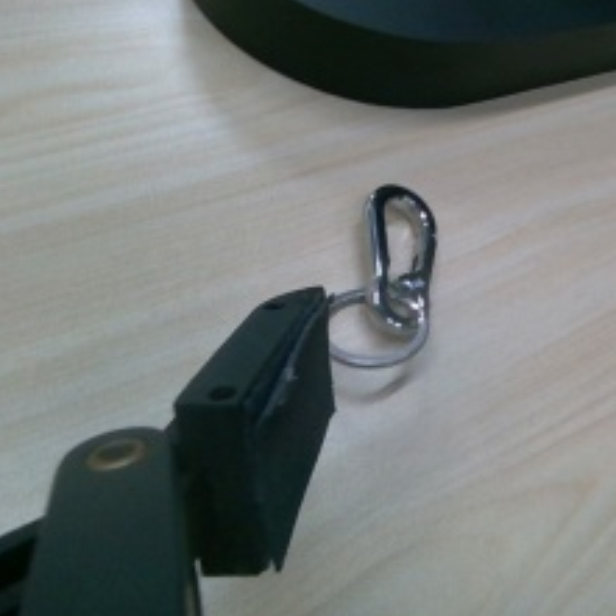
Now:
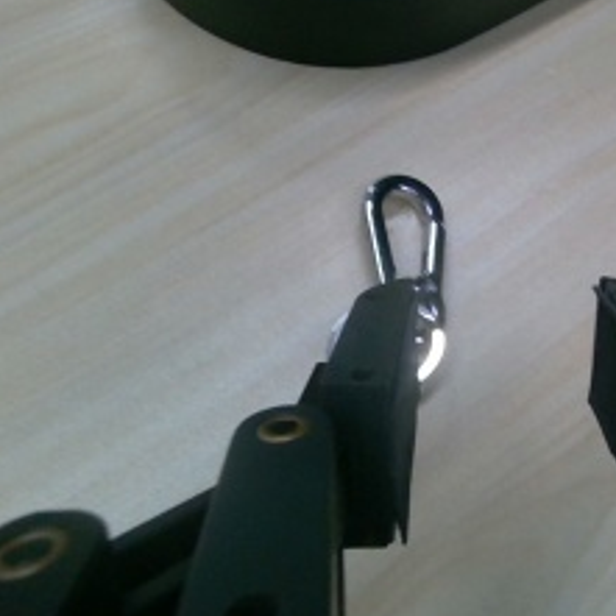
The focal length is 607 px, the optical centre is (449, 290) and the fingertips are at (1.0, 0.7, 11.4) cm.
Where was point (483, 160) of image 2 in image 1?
[473, 196]
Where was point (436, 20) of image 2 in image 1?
[445, 76]
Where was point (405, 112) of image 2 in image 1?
[408, 146]
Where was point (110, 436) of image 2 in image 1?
[76, 368]
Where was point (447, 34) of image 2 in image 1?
[453, 93]
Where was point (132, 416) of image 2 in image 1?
[103, 353]
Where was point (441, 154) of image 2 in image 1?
[437, 185]
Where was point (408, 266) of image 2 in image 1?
[399, 266]
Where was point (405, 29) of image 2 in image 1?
[420, 75]
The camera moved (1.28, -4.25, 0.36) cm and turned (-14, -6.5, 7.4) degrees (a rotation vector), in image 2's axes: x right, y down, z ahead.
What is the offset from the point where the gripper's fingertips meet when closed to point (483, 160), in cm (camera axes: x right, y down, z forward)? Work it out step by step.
In image 1: (473, 196)
Lens distortion: small
With the camera's turn undone = (473, 196) rotated by (14, 6.5, -7.4) degrees = (523, 26)
Disparity in y = 26 − 160 = -134 px
Pixels from centre = 26 − 290 = -264 px
Depth = (focal length × move down − pixels from centre × move ahead) / disparity = (607 × (-4.25) − (-264) × 0.36) / (-134) = (-2579.75 − (-95.04)) / (-134) = -2484.71 / (-134) = 18.5 cm
Right of the camera = (x − centre x) × depth / focal length = (483 − 449) × 18.5 / 607 = 1.0 cm
Down from the camera = (y − centre y) × depth / focal length = (160 − 290) × 18.5 / 607 = -4.0 cm
Offset = (right, down, depth) − fingertips = (1.0, -4.0, 18.5) − (1.0, 0.7, 11.4) = (0.0, -4.7, 7.1) cm
Would closing now pinch that exact spot? no
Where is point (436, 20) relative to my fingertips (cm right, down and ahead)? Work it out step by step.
In image 1: (445, 76)
Lens distortion: small
With the camera's turn undone = (445, 76) rotated by (14, 6.5, -7.4) degrees = (476, -113)
Disparity in y = -113 − 20 = -133 px
Pixels from centre = -113 − 290 = -403 px
Depth = (focal length × move down − pixels from centre × move ahead) / disparity = (607 × (-4.25) − (-403) × 0.36) / (-133) = (-2579.75 − (-145.08)) / (-133) = -2434.67 / (-133) = 18.3 cm
Right of the camera = (x − centre x) × depth / focal length = (436 − 449) × 18.3 / 607 = -0.4 cm
Down from the camera = (y − centre y) × depth / focal length = (20 − 290) × 18.3 / 607 = -8.1 cm
Offset = (right, down, depth) − fingertips = (-0.4, -8.1, 18.3) − (1.0, 0.7, 11.4) = (-1.4, -8.8, 6.9) cm
Would closing now pinch that exact spot? no
